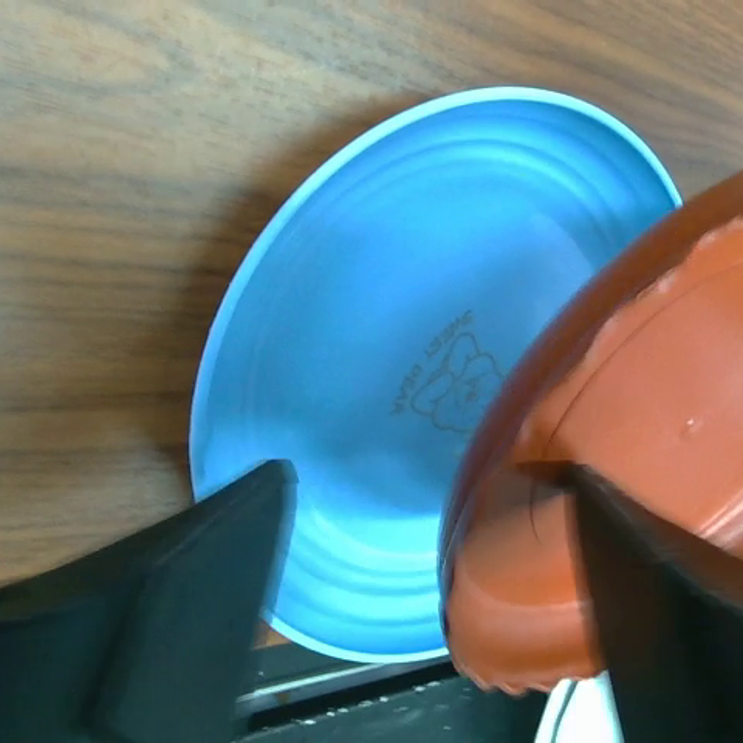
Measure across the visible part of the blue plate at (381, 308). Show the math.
True span ≈ 16.1 cm
Opposite edges: (290, 557), (535, 90)
Span in the image = √((535 - 290)² + (557 - 90)²) = 527 px
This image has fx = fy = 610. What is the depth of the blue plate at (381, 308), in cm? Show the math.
Distance = focal length × true span / span in the image = 610 × 16.1 / 527 = 18.6 cm
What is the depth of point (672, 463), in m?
0.17
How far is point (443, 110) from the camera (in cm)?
15.7
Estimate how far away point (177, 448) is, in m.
0.18
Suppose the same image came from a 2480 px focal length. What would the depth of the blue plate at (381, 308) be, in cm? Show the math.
Distance = focal length × true span / span in the image = 2480 × 16.1 / 527 = 75.8 cm
